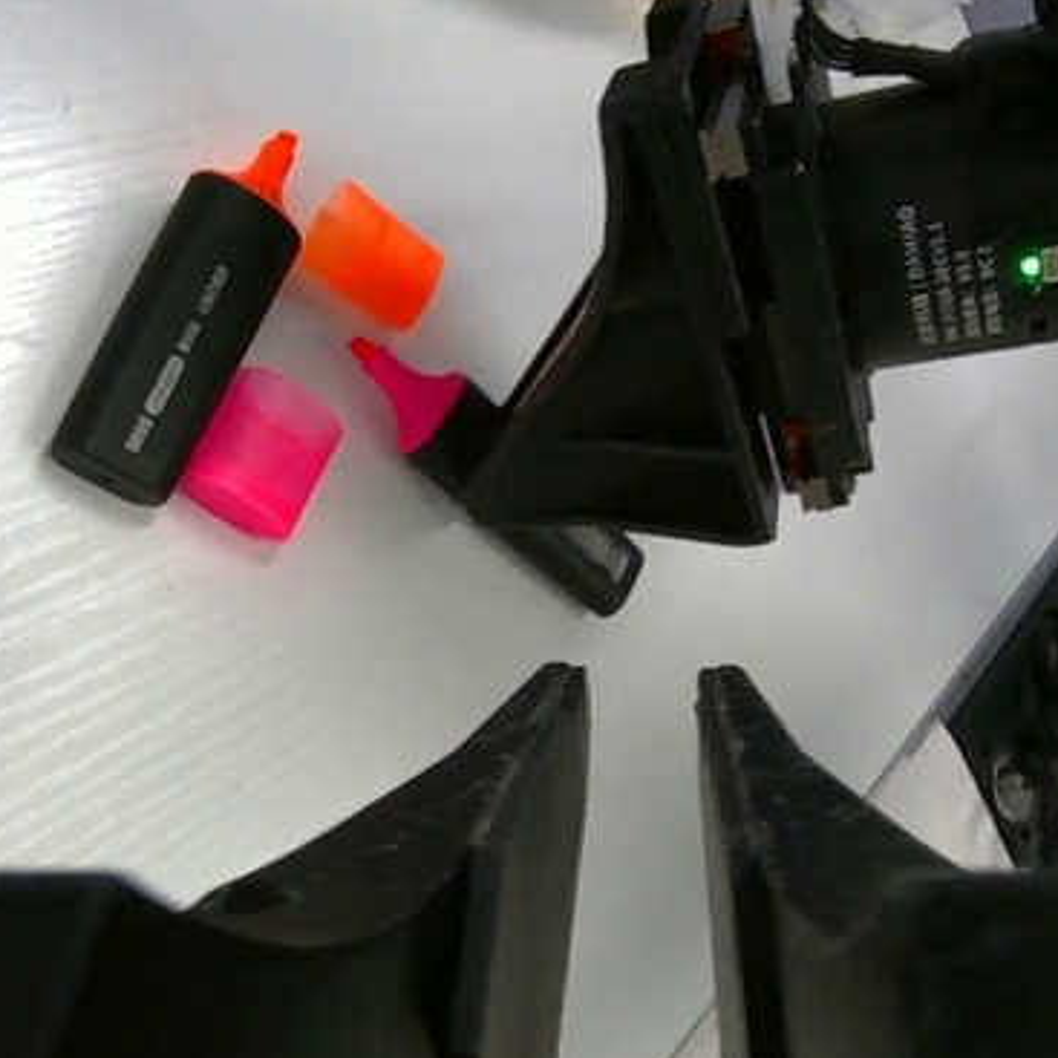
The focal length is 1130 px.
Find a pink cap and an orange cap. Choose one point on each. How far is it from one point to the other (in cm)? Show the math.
Pink cap: at (266, 445), depth ≈ 24.1 cm
Orange cap: at (364, 255), depth ≈ 27.3 cm
Gap in the image plane ≈ 5.1 cm
Depth gap = 27.3 - 24.1 = 3.2 cm
Total distance = √(gap in the image plane² + depth gap²) = √(5.1² + 3.2²) = 6.0 cm
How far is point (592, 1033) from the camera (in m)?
0.281
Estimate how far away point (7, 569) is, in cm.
20.9
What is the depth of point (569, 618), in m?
0.309
